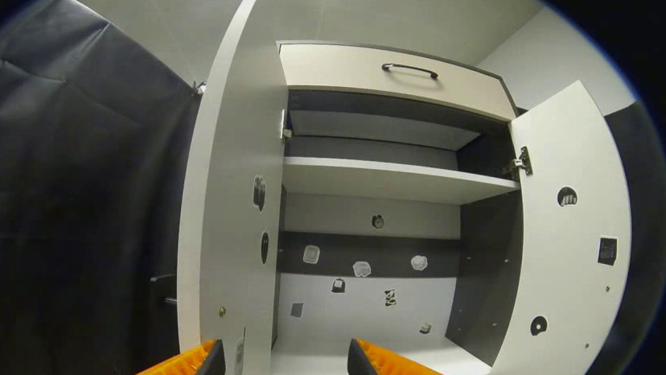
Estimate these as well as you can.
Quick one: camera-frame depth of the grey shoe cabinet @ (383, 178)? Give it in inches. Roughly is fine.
approx. 18 in
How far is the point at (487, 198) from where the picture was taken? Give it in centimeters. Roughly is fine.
approx. 54 cm
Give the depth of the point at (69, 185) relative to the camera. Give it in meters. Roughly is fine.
approx. 0.36 m
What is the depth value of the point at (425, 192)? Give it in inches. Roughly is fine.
approx. 22 in
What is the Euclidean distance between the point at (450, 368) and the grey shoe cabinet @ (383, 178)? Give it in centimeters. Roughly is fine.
approx. 50 cm
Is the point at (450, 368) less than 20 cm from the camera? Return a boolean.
false
